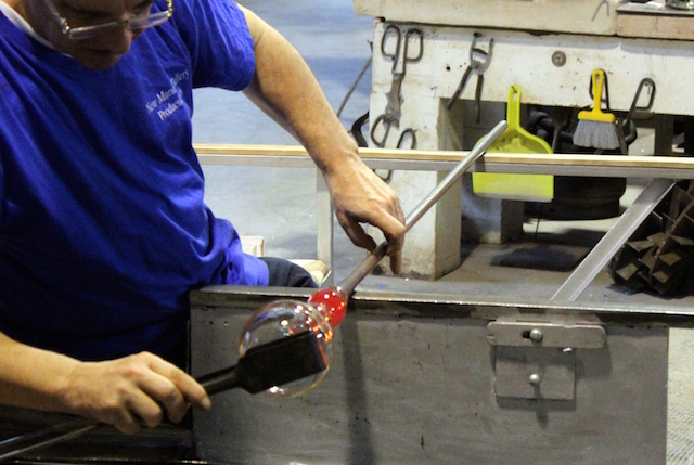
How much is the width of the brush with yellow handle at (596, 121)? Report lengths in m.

The brush with yellow handle at (596, 121): about 0.10 m.

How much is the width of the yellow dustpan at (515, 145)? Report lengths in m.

The yellow dustpan at (515, 145): about 0.22 m.

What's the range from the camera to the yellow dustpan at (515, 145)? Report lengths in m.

The yellow dustpan at (515, 145) sits about 3.95 m away.

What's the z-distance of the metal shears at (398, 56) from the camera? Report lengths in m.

4.00 m, roughly.

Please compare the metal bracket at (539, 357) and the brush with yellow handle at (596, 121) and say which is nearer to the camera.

The metal bracket sits closer.

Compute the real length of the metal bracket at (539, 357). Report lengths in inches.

7 in or so.

